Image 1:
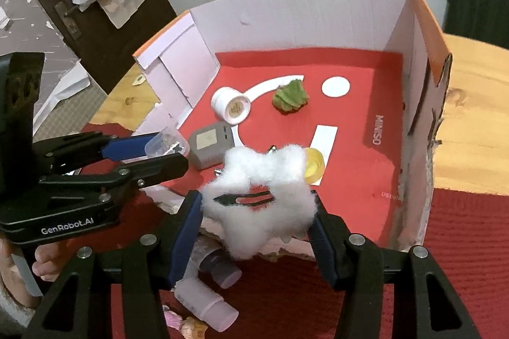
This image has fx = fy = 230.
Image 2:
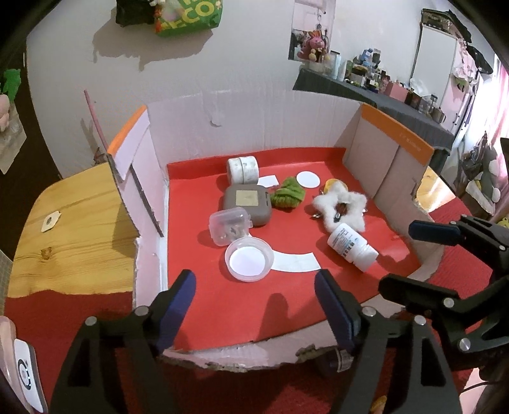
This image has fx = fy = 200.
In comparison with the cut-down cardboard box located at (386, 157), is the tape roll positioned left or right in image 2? left
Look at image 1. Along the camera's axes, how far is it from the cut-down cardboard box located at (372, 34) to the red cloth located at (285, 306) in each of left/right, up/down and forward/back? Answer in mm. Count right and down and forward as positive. (-102, +231, -67)
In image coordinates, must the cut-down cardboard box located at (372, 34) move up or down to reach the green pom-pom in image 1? down
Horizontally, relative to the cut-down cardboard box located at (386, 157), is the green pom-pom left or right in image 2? left
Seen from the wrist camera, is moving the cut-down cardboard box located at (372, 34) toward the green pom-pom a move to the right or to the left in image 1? left
